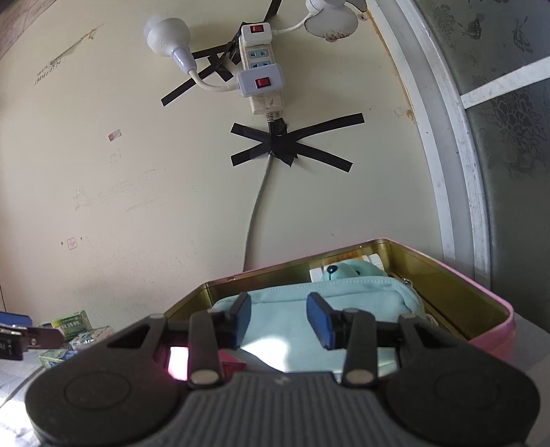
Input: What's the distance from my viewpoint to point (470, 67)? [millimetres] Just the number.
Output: 272
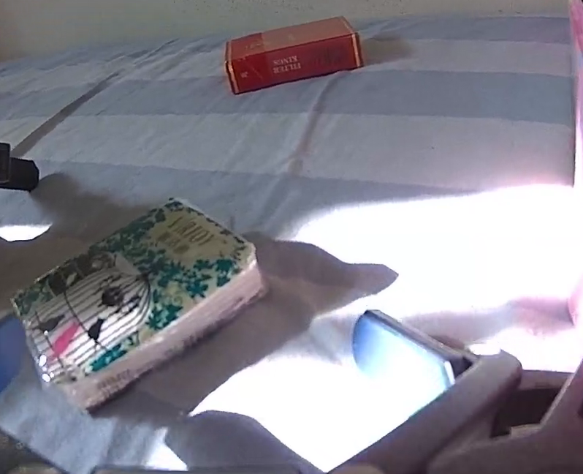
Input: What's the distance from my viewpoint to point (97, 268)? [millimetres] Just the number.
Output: 162
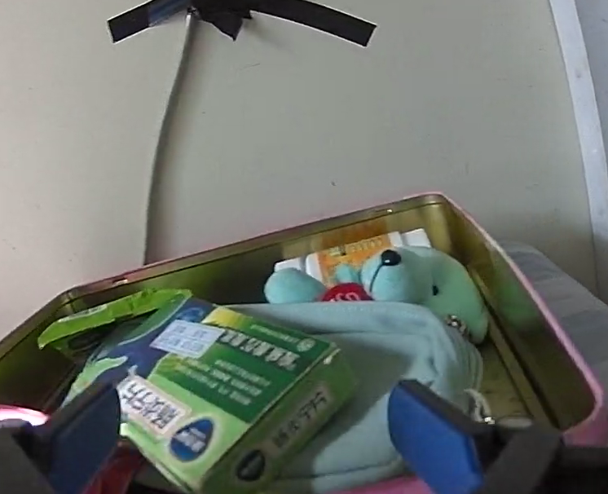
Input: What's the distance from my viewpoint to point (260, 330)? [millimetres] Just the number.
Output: 267
